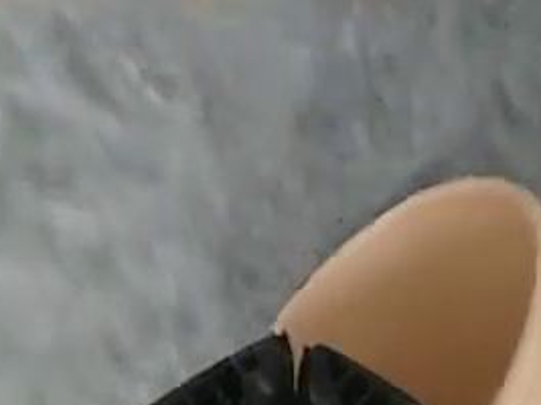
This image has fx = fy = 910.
From the look of it, the surface at (499, 59) is 15.8cm from the camera.
The depth of the surface at (477, 75) is 15.9cm.
Of the pair the surface at (17, 185) and the surface at (264, 401), the one farther out is the surface at (17, 185).
The surface at (497, 47) lies at roughly 15.7cm from the camera.
The distance between the lens and the surface at (229, 39) is 16.2cm.
